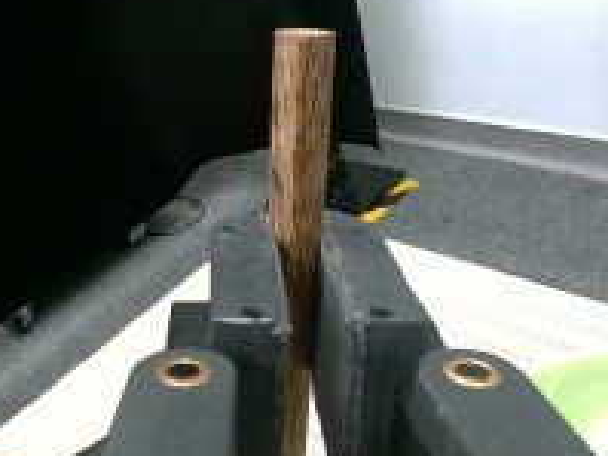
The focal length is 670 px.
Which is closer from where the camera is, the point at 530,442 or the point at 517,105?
the point at 530,442

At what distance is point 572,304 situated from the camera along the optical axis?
0.500 metres

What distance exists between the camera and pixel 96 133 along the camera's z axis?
5.100ft

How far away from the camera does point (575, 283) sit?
4.421ft

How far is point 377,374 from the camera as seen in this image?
8.0 centimetres

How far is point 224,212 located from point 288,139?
177.7 cm

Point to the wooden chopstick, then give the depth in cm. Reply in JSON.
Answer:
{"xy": [297, 179], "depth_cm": 9.4}

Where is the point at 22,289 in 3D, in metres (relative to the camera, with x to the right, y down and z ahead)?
(-0.681, 0.148, 1.546)

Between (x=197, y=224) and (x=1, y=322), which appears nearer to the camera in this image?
(x=1, y=322)

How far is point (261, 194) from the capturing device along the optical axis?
188.9 centimetres

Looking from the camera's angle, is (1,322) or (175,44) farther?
(175,44)

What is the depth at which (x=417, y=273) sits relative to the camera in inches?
22.41

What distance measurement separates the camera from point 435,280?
22.00 inches

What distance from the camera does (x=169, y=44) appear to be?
1.621m

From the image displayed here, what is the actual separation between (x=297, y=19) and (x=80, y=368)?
1146 mm

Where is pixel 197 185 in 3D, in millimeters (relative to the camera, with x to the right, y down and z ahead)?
(-333, -132, 2029)

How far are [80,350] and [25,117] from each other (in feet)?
1.792

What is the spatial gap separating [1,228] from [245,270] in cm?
152.0
